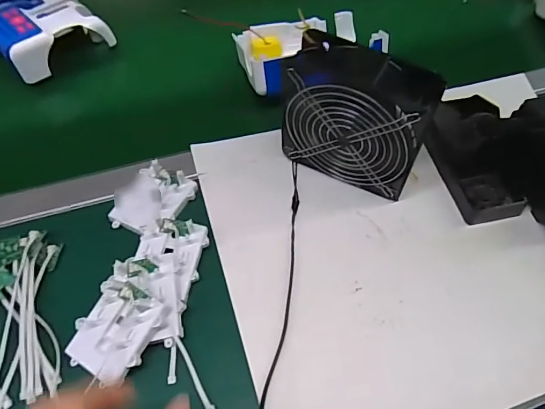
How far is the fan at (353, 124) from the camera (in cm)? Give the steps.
Edges: (281, 62), (430, 119)
Physical size ≈ 17.4 cm
Size in pixels = √((430 − 281)² + (119 − 62)²) = 160 px
Focal length ≈ 420 px
Distance = focal length × physical size ÷ size in pixels = 420 × 17.4 ÷ 160 = 45.7 cm
